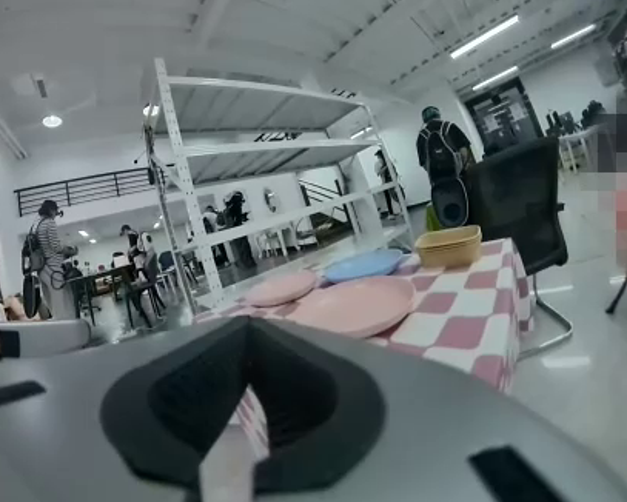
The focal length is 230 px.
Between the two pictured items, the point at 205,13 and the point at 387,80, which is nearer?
the point at 205,13

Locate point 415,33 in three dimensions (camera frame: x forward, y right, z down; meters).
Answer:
(2.411, 1.643, -2.900)

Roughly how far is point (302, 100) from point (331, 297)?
1.604 metres

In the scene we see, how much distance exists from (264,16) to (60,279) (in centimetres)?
335.1

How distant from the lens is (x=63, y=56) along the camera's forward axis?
0.753 meters

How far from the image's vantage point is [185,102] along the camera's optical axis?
1019 millimetres

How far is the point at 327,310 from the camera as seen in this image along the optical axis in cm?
56.0

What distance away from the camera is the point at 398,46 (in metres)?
2.666

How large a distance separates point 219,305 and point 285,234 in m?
3.913

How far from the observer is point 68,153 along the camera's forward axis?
10.634ft

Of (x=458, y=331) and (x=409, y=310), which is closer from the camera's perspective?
(x=458, y=331)

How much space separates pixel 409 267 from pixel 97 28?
253.3 cm

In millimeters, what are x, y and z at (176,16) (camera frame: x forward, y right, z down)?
(1066, -1010, -1899)

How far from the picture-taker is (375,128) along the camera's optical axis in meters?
2.146

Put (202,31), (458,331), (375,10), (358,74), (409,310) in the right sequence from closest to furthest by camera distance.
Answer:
1. (458,331)
2. (409,310)
3. (202,31)
4. (375,10)
5. (358,74)

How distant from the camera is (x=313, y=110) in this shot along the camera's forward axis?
180.8 centimetres

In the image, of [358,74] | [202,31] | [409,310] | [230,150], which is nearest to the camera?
[409,310]

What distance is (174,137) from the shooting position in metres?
0.813

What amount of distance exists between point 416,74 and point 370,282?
479.3cm

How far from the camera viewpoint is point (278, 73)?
6.975 ft

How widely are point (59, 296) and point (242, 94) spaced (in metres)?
2.620

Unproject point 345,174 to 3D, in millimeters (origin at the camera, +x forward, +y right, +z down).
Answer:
(2528, 380, -830)

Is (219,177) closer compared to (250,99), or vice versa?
(250,99)
